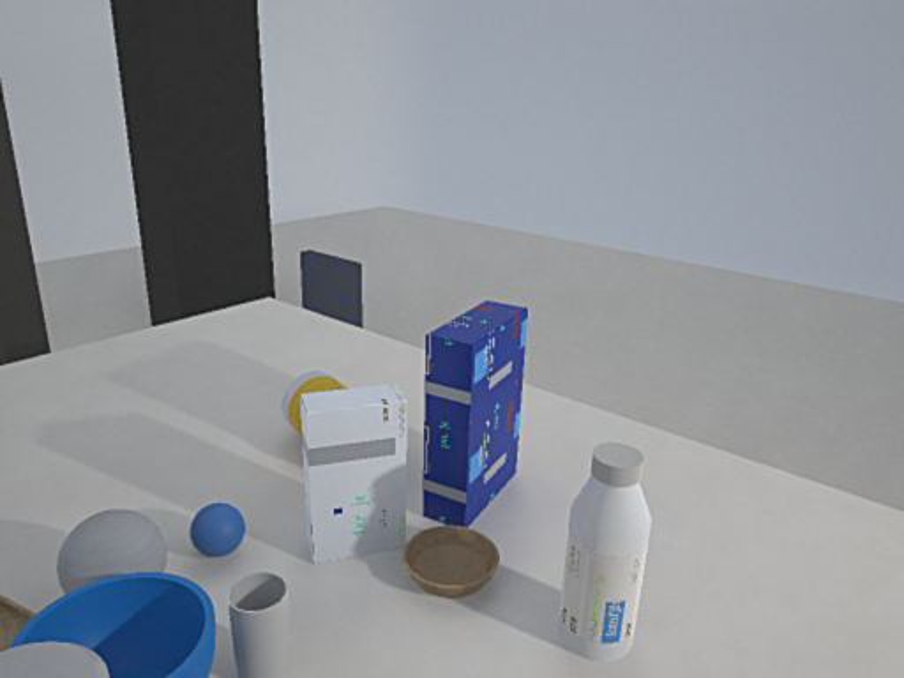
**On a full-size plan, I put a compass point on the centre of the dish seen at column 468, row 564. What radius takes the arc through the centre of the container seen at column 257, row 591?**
6 in.

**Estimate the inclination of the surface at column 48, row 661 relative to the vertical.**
90 degrees.

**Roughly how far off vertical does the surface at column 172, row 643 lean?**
30 degrees.

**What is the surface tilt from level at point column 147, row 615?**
74 degrees.

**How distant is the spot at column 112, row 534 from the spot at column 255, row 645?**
5 in.

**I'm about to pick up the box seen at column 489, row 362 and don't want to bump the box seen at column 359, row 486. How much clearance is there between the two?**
1 in.

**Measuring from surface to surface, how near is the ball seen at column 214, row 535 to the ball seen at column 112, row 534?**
1 in.

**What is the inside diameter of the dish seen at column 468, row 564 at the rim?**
3 in.

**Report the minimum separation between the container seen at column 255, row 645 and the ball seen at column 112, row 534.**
3 in.

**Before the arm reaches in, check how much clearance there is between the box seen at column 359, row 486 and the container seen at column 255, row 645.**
3 in.

